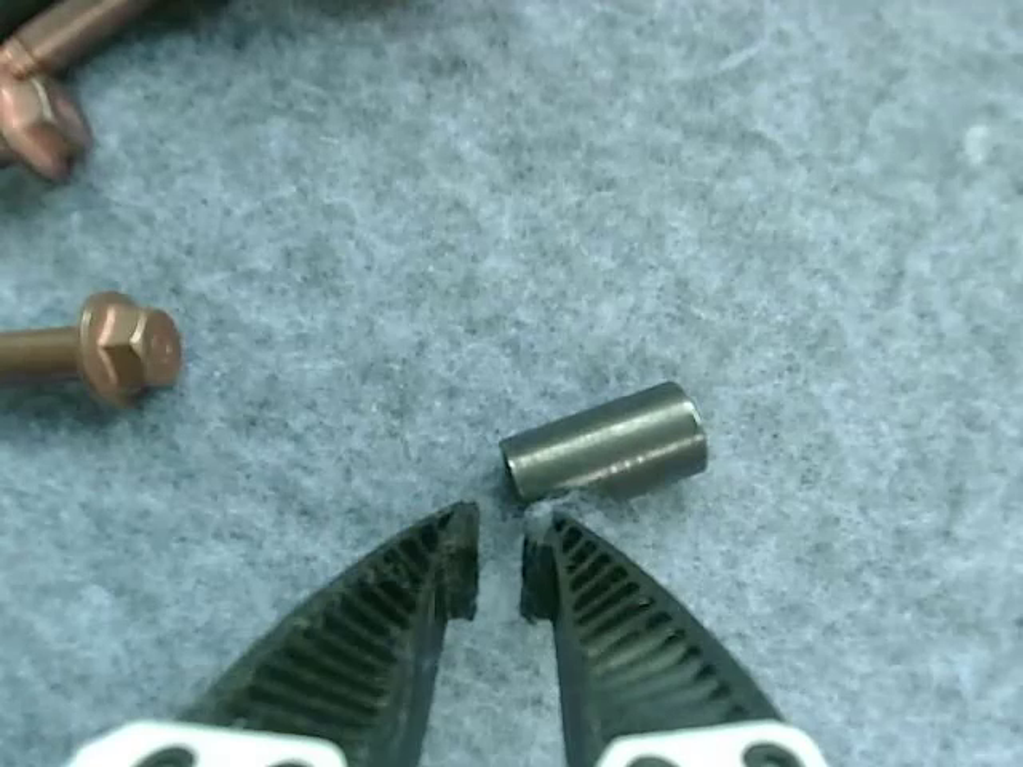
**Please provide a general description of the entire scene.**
A gripper with two dark, ribbed fingers reaches over a grey, felt-like surface. A smooth metallic cylinder lies near the fingertips, and copper-coloured hex-headed bolts are partly visible along the left side.

**Planning a pinch grasp on the lone sleeve at (x=606, y=443): how wide is it? Reply in plain English.**
Probably around 1.7 cm.

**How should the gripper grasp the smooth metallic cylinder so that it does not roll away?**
Grip it across its curved sides.

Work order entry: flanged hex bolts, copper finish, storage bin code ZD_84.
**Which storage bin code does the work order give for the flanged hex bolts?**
ZD_84

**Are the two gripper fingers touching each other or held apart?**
Held slightly apart.

